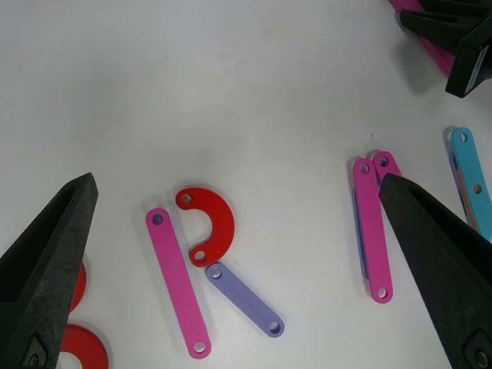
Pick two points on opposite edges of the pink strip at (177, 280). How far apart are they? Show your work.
Physical size ~ 13.2 cm
Opposite edges: (154, 208), (203, 358)
Size in the image = sqrt((203 - 154)**2 + (358 - 208)**2) = 158 px
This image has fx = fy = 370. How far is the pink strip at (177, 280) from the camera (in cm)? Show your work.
Distance from the camera = focal length * physical size / size in the image = 370 * 13.2 / 158 = 30.9 cm
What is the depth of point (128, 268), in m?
0.313
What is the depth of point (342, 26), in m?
0.339
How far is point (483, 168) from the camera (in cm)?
34.9
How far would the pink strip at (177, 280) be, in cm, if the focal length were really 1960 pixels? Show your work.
Distance from the camera = focal length * physical size / size in the image = 1960 * 13.2 / 158 = 163.7 cm
